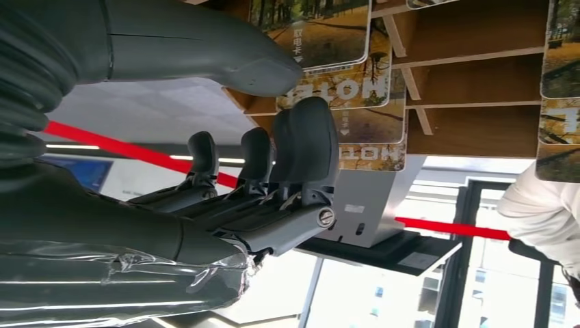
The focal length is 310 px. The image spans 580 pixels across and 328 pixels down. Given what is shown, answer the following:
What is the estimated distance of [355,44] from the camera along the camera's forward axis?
0.138m

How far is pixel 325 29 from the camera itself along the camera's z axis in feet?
0.478

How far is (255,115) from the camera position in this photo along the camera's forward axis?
0.211 metres
